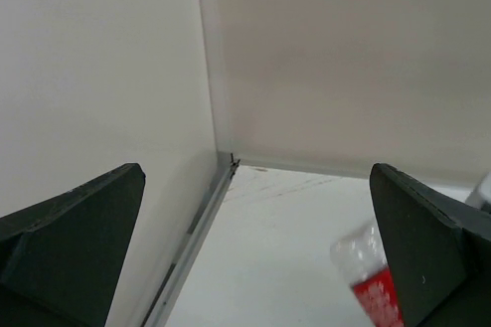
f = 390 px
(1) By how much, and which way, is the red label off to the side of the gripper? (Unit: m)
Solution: right 0.100 meters
